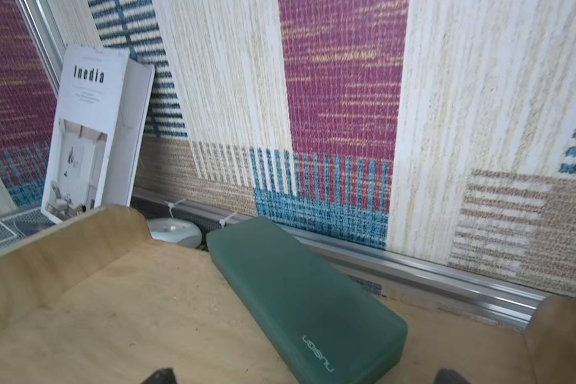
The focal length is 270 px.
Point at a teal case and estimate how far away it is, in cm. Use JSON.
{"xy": [337, 336], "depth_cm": 17.1}
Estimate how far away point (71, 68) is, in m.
0.439
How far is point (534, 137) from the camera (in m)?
0.237
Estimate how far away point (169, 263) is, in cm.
28.4
